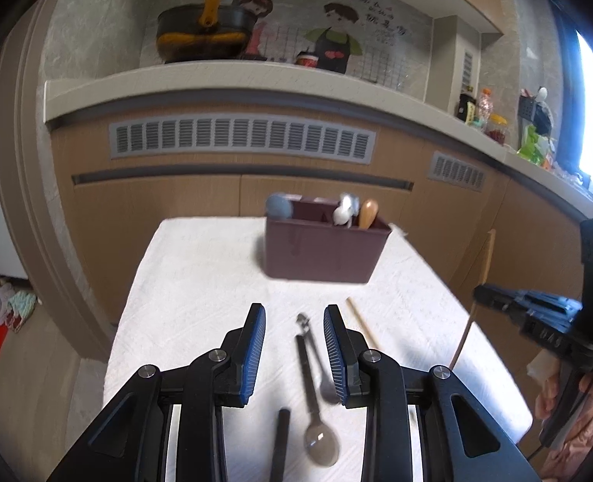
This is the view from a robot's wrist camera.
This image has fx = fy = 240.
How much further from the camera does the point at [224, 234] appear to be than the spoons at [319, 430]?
28.2 cm
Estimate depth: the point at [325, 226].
31.7 cm
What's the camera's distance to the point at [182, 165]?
44.2 cm
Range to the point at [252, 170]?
48.8 cm
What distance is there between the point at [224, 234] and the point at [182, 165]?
17.7 cm
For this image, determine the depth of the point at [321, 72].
37.3 cm
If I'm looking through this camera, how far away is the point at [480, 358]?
25.5 cm
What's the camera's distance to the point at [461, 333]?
30.2 cm
